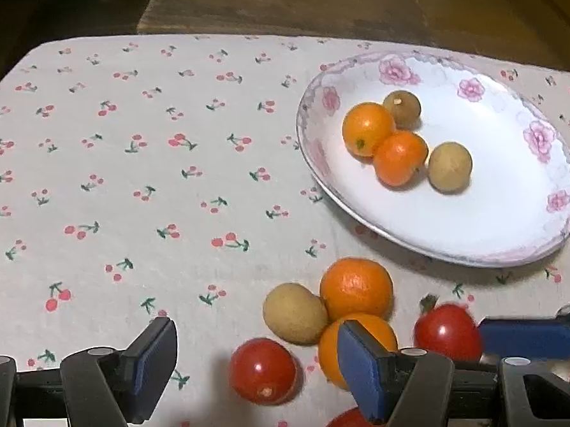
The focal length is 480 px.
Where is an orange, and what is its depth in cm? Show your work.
Position in the image: (369, 124)
Edges: (347, 148), (383, 106)
Size in the image = √((383 - 347)² + (148 - 106)²) = 55 px
Physical size ≈ 3.4 cm
Distance from the camera = focal length · physical size / size in the image = 480 · 3.4 / 55 = 29.7 cm
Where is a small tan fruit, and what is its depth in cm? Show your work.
Position in the image: (294, 314)
Edges: (267, 295), (321, 332)
Size in the image = √((321 - 267)² + (332 - 295)²) = 65 px
Physical size ≈ 2.9 cm
Distance from the camera = focal length · physical size / size in the image = 480 · 2.9 / 65 = 21.4 cm
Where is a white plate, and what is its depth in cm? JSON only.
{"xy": [518, 211], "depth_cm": 26.8}
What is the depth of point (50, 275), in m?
0.230
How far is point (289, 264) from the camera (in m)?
0.245
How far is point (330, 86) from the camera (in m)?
0.302
